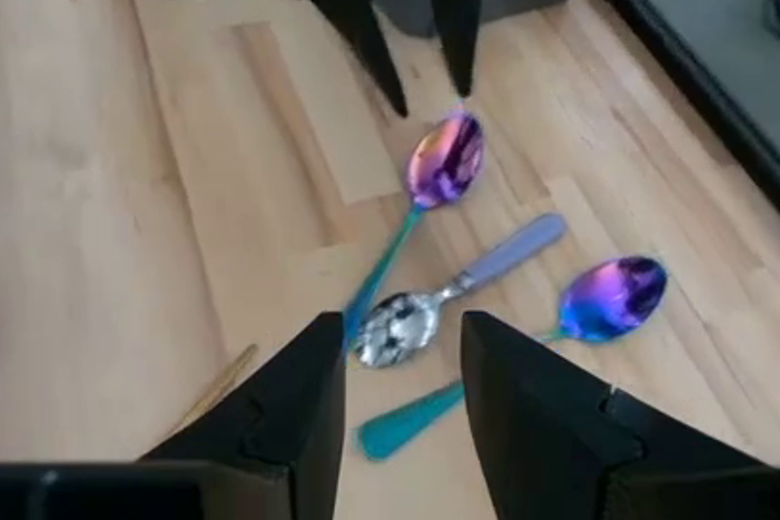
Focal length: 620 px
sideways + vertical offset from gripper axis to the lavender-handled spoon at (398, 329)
1.4cm right and 11.9cm down
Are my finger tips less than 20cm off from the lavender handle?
no
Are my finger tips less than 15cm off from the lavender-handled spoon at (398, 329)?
no
